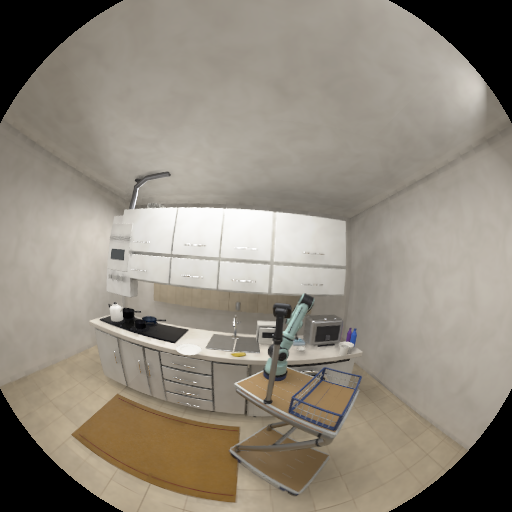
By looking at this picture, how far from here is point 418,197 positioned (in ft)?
4.901

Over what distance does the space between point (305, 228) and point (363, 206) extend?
1676mm

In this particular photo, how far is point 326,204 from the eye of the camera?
9.598 ft

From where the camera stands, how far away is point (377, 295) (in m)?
2.367

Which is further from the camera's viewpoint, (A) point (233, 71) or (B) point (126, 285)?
(B) point (126, 285)

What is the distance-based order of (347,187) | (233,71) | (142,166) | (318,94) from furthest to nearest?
(347,187) → (142,166) → (318,94) → (233,71)

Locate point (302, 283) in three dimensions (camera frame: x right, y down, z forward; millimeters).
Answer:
(540, 320, 1953)

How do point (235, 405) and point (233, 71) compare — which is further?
point (235, 405)

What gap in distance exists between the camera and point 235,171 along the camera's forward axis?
211.3 cm

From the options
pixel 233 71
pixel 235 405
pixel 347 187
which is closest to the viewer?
pixel 233 71

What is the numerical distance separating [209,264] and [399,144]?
2455 millimetres

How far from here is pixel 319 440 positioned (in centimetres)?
46.1

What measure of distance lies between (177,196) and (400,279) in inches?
157.89

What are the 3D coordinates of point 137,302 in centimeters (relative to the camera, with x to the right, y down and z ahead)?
(-261.6, 102.6, 312.3)

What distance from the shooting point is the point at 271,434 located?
1013mm

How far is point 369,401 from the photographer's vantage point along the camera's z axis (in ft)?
4.536

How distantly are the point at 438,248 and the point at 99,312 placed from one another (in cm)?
535.7

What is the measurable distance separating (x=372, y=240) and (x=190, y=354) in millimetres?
3210

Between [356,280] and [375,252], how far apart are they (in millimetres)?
783

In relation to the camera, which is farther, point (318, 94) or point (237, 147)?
point (237, 147)

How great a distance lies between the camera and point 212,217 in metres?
1.983

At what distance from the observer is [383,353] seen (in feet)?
6.207

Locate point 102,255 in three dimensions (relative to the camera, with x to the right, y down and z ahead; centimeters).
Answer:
(-293.2, -1.0, 240.7)
